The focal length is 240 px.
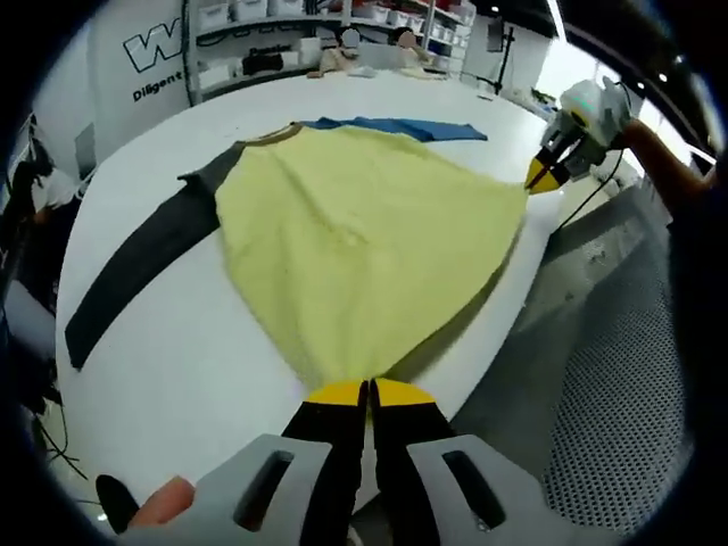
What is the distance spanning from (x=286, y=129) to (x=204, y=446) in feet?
1.529

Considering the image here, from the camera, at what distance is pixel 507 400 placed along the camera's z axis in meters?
0.149

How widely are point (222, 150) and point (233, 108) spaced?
34.6cm

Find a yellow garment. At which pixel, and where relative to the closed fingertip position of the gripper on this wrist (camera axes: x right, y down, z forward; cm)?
(364, 228), offset (-0.3, -9.5, 11.0)

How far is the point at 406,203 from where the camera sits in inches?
10.60

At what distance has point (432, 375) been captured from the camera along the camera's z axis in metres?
0.164

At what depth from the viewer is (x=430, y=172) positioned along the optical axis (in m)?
0.313

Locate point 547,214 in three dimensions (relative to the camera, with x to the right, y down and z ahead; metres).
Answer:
(0.298, -0.099, 0.317)

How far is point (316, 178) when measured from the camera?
0.278 metres

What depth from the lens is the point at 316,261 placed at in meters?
0.203

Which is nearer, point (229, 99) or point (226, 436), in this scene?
point (226, 436)

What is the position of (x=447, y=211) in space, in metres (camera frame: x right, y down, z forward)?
(0.091, -0.073, 0.266)

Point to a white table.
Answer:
(148, 375)

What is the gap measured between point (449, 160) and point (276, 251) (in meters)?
0.298

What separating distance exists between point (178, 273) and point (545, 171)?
44.4cm

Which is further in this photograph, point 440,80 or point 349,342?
point 440,80

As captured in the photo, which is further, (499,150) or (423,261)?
(499,150)

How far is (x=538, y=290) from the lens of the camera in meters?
0.224

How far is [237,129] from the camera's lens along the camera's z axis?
1.304ft
